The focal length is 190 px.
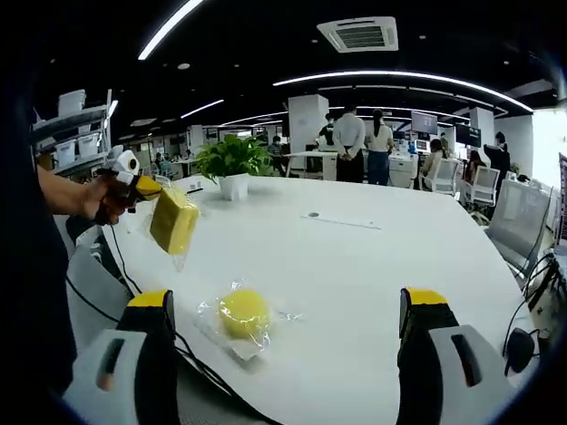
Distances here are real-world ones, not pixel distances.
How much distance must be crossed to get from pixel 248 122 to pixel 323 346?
6422 millimetres

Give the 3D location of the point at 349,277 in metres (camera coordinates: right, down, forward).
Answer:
(0.138, 0.137, 0.367)

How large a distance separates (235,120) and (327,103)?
3109 mm

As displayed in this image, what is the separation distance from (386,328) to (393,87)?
18.707 ft

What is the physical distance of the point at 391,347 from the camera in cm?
19.7

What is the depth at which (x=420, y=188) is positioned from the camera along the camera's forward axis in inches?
90.84

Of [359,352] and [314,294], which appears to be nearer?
[359,352]

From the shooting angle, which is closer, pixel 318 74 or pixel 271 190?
pixel 271 190

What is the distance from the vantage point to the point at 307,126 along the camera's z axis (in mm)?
5546

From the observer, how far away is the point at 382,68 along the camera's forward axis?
2.62 metres

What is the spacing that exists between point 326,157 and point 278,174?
85.72 inches

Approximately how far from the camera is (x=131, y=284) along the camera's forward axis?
34.4 centimetres

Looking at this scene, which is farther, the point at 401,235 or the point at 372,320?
the point at 401,235

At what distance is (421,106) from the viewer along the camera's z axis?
440.0 cm

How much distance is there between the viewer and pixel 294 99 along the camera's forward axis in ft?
17.71

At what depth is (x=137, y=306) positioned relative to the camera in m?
0.07

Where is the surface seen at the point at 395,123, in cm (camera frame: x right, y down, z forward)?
(422.6, -333.6, 571.9)

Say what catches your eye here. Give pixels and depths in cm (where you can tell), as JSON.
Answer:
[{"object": "rectangular yellow silicone block", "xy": [174, 220], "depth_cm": 23.1}, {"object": "round yellow silicone block", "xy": [244, 314], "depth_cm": 25.1}, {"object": "potted plant", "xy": [232, 164]}, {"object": "white table", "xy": [376, 266], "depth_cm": 38.7}]
